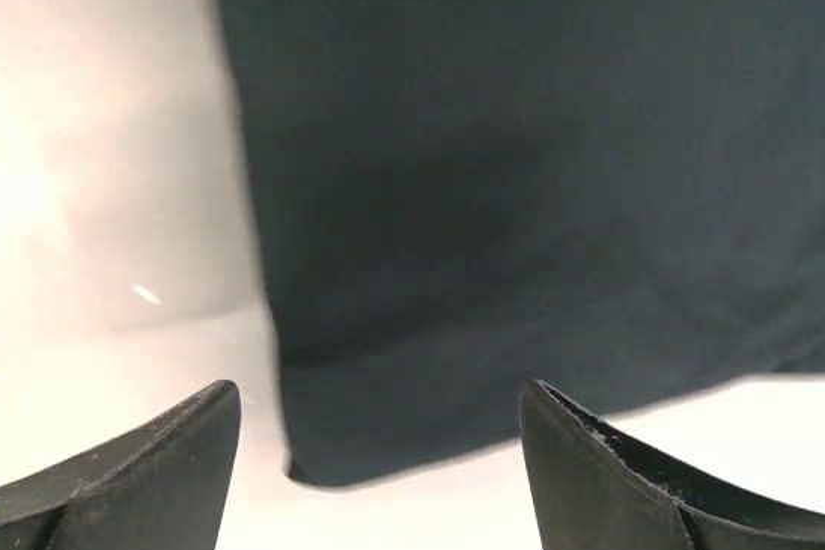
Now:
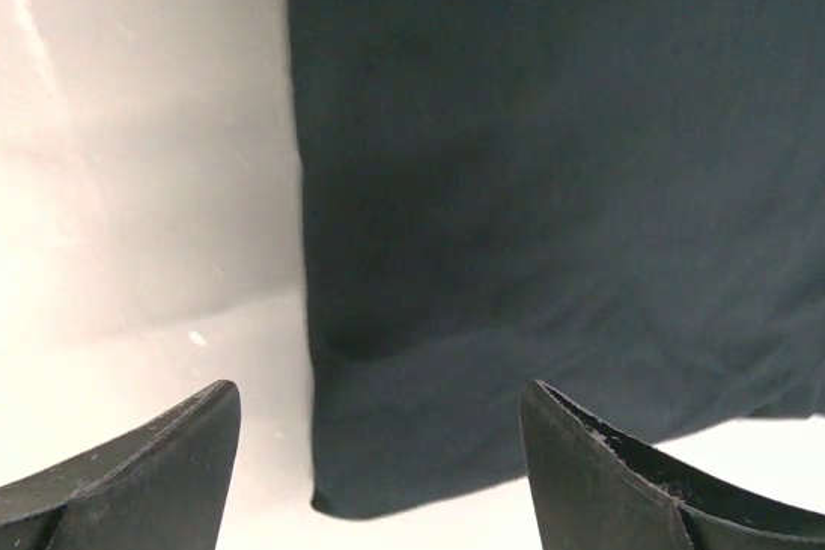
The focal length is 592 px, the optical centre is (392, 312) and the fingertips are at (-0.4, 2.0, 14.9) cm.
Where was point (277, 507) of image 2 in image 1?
[249, 476]
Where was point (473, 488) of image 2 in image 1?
[459, 453]
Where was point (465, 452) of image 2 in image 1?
[449, 415]
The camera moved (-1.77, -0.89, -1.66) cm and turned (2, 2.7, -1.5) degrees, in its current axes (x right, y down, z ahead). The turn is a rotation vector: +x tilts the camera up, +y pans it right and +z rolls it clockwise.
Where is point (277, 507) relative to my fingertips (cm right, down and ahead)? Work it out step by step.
Same point in image 1: (249, 476)
Lens distortion: small
Without the rotation = (249, 476) rotated by (-2, -2.7, 1.5) degrees = (213, 496)
Shift in x = 213 − 277 = -64 px
Pixels from centre = 213 − 392 = -179 px
Depth = (focal length × move right − pixels from centre × move ahead) / shift = (592 × (-1.77) − (-179) × (-1.66)) / (-64) = (-1047.84 − 297.14) / (-64) = -1344.98 / (-64) = 21.0 cm
Right of the camera = (x − centre x) × depth / focal length = (277 − 392) × 21.0 / 592 = -4.1 cm
Down from the camera = (y − centre y) × depth / focal length = (507 − 312) × 21.0 / 592 = 6.9 cm
Offset = (right, down, depth) − fingertips = (-4.1, 6.9, 21.0) − (-0.4, 2.0, 14.9) = (-3.7, 4.9, 6.1) cm
Between the fingers? no
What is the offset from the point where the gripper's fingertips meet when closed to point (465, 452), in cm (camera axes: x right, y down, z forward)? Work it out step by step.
Same point in image 1: (449, 415)
Lens distortion: small
Without the rotation = (449, 415) rotated by (-2, -2.7, 1.5) degrees = (418, 437)
Shift in x = 418 − 465 = -47 px
Pixels from centre = 418 − 392 = 26 px
Depth = (focal length × move right − pixels from centre × move ahead) / shift = (592 × (-1.77) − 26 × (-1.66)) / (-47) = (-1047.84 − (-43.16)) / (-47) = -1004.68 / (-47) = 21.4 cm
Right of the camera = (x − centre x) × depth / focal length = (465 − 392) × 21.4 / 592 = 2.6 cm
Down from the camera = (y − centre y) × depth / focal length = (452 − 312) × 21.4 / 592 = 5.1 cm
Offset = (right, down, depth) − fingertips = (2.6, 5.1, 21.4) − (-0.4, 2.0, 14.9) = (3.0, 3.1, 6.5) cm
Between the fingers? no
